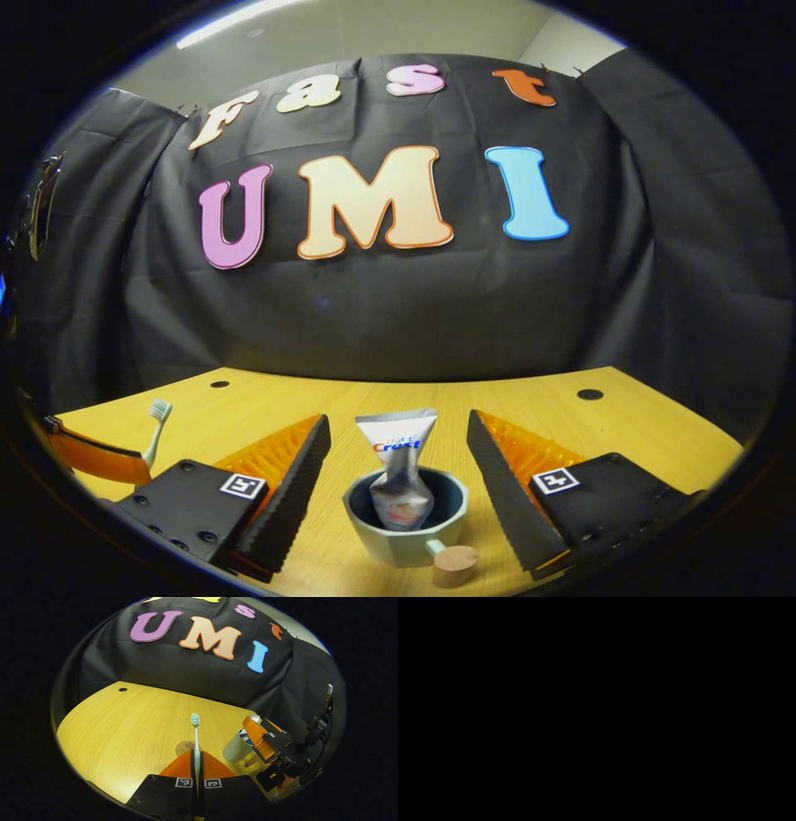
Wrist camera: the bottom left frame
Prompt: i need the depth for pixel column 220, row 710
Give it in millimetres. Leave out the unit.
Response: 574

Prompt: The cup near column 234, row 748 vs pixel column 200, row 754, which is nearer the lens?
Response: pixel column 200, row 754

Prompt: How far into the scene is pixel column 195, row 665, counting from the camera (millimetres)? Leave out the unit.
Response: 527

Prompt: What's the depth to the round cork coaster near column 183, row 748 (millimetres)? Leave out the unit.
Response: 261

